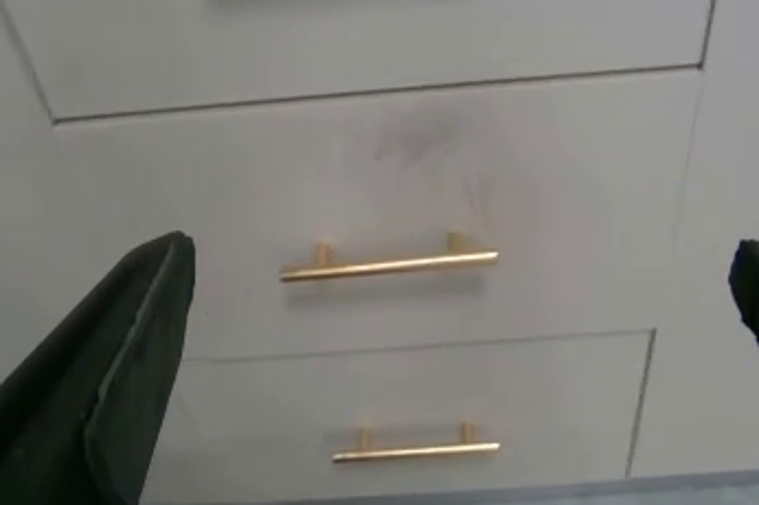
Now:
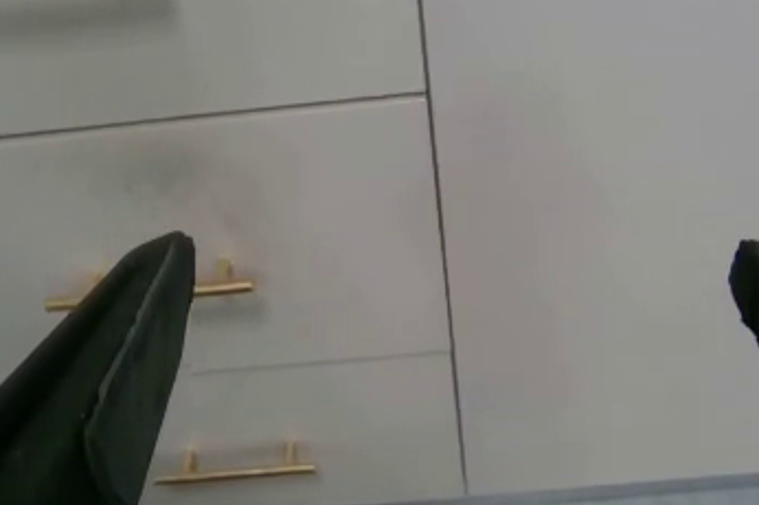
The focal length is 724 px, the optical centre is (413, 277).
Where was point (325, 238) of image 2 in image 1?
[560, 212]
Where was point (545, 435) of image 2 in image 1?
[713, 418]
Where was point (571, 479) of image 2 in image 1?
[725, 463]
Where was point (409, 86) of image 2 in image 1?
[685, 58]
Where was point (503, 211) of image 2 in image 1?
[739, 187]
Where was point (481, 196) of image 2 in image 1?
[723, 171]
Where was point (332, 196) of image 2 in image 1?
[578, 169]
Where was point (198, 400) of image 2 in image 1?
[385, 378]
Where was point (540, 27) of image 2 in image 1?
out of view
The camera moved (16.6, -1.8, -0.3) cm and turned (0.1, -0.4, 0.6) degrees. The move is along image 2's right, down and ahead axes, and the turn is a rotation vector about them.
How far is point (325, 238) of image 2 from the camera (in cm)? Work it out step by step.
In image 1: (560, 212)
Lens distortion: small
Corrected for the turn = (560, 212) rotated by (-0.1, 0.4, -0.6) degrees = (565, 212)
Shift in x = 565 − 325 = 240 px
Pixels from centre = 565 − 413 = 152 px
Depth = (focal length × move right − pixels from centre × move ahead) ÷ shift = (724 × 16.6 − 152 × (-0.3)) ÷ 240 = (12018.4 − (-45.6)) ÷ 240 = 12064 ÷ 240 = 50.3 cm
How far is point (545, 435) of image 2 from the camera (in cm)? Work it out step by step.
In image 1: (713, 418)
Lens distortion: small
Corrected for the turn = (713, 418) rotated by (-0.1, 0.4, -0.6) degrees = (721, 417)
Shift in x = 721 − 545 = 176 px
Pixels from centre = 721 − 413 = 308 px
Depth = (focal length × move right − pixels from centre × move ahead) ÷ shift = (724 × 16.6 − 308 × (-0.3)) ÷ 176 = (12018.4 − (-92.4)) ÷ 176 = 12110.8 ÷ 176 = 68.8 cm
